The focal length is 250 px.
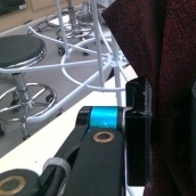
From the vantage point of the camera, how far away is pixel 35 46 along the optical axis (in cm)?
119.4

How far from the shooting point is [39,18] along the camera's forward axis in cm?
282.7

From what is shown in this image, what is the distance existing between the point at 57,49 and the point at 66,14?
0.790m

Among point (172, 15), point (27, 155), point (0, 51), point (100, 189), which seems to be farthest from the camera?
point (0, 51)

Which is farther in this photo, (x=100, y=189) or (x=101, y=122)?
(x=101, y=122)

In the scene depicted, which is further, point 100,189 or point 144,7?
point 144,7

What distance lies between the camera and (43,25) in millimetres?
2677

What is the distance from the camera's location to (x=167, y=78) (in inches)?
3.37

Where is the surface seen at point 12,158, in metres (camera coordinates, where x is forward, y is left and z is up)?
(0.451, 0.140, -0.102)

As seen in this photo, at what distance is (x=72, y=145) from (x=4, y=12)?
2.753m

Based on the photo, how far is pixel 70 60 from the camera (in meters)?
2.052

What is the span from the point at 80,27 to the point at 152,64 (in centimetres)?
229.3

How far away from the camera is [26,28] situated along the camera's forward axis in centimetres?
265.0

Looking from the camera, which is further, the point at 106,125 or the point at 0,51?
the point at 0,51

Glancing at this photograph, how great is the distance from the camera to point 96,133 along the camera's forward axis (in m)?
0.077

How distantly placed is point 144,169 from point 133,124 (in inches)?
0.65

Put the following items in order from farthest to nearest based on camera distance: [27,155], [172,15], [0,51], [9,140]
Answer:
[9,140], [0,51], [27,155], [172,15]

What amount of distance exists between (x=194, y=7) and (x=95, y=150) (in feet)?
0.182

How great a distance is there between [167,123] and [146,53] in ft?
0.091

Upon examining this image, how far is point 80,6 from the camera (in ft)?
9.725

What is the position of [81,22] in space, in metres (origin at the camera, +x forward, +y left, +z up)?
(2.371, 0.146, 0.718)

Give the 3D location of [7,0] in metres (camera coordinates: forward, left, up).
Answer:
(2.526, 0.855, 0.943)

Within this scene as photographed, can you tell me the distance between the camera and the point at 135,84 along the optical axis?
0.298 ft
